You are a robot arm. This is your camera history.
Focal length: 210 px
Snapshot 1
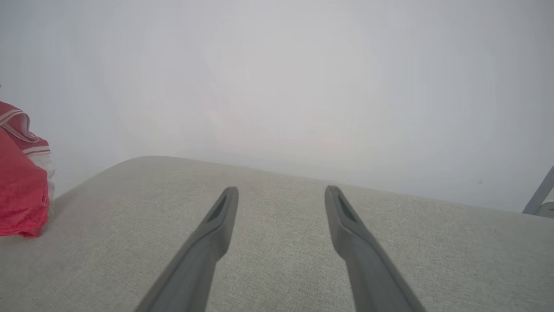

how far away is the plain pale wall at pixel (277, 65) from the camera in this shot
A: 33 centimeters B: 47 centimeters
B
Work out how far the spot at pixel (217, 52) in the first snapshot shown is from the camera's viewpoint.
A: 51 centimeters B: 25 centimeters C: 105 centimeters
A
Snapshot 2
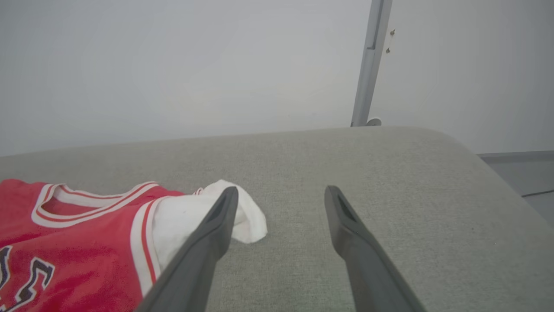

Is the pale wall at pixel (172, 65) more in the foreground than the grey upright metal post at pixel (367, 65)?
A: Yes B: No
A
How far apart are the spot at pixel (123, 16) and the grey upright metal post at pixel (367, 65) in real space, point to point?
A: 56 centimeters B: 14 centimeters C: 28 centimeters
A
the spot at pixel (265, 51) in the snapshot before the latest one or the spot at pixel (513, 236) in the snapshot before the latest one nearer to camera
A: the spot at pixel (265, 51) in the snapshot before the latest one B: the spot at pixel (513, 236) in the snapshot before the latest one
B
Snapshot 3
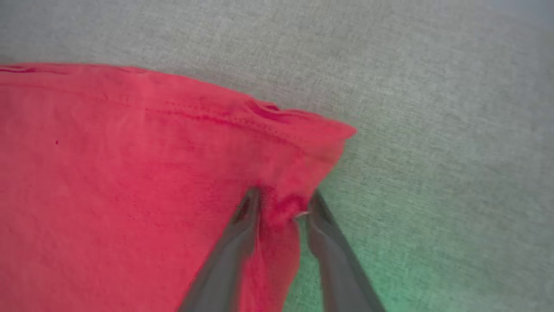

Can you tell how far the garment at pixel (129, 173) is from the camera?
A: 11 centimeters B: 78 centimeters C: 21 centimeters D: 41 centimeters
A
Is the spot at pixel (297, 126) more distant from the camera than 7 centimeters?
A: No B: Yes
B
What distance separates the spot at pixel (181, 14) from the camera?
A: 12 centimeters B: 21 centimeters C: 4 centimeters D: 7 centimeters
A
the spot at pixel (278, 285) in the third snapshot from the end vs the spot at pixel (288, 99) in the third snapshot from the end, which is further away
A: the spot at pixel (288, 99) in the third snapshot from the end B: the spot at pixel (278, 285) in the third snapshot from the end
A
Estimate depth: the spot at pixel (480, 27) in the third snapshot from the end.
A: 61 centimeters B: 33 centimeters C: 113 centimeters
B
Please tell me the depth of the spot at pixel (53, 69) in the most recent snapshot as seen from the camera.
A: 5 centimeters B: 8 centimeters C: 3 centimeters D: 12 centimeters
D
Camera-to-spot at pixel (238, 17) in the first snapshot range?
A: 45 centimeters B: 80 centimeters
A
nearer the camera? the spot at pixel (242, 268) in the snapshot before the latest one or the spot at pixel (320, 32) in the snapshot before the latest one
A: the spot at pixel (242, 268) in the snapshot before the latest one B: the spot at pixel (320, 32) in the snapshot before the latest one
A
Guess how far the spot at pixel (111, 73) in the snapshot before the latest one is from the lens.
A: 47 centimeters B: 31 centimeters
A
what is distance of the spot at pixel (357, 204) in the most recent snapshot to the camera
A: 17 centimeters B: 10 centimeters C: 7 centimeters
B
